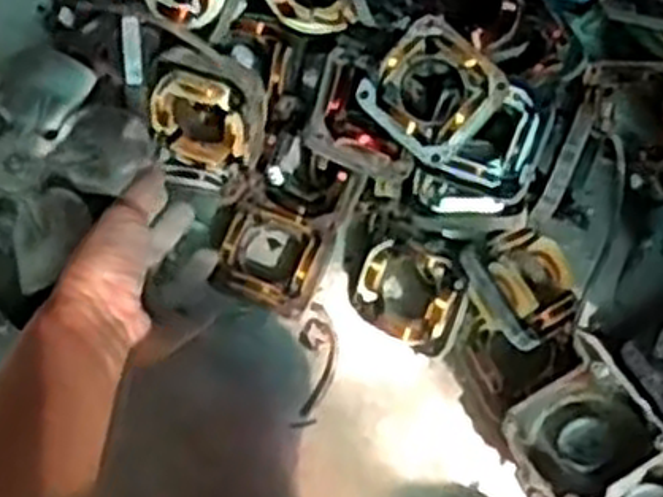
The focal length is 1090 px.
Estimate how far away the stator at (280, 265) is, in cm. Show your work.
Edges: (219, 237), (321, 277)
Actual size ≈ 8.3 cm
Size in the image = √((321 - 219)² + (277 - 237)²) = 110 px
Distance = focal length · actual size / size in the image = 1090 · 8.3 / 110 = 82.2 cm
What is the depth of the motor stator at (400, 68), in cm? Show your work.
Edges: (474, 46), (392, 137)
Actual size ≈ 8.5 cm
Size in the image = √((474 - 392)² + (137 - 46)²) = 122 px
Distance = focal length · actual size / size in the image = 1090 · 8.5 / 122 = 75.9 cm
